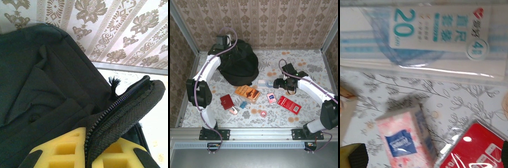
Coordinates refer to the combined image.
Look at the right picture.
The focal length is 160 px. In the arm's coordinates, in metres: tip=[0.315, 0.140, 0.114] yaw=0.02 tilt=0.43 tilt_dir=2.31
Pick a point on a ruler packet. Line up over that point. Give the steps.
Ruler packet: at (422, 38)
Going straight down, the gripper lands at: (458, 108)
Error right in the image ≈ -0.039 m
Error up in the image ≈ 0.082 m
Image right, in the arm's axes = (cos(yaw), sin(yaw)) = (cos(0.02), sin(0.02)) = (1.000, 0.020)
Image up, in the arm's axes = (-sin(yaw), cos(yaw)) = (-0.020, 1.000)
Move = error right × image right + error up × image up = -0.039 × (1.000, 0.020) + 0.082 × (-0.020, 1.000) = (-0.041, 0.081) m
Goal = tip + move = (0.315, 0.140) + (-0.041, 0.081) = (0.274, 0.221) m
Distance to move = √((-0.041)² + 0.081²) = 0.091 m
Lined up already (within 0.02 m)? 0.091 ≥ 0.02, so no
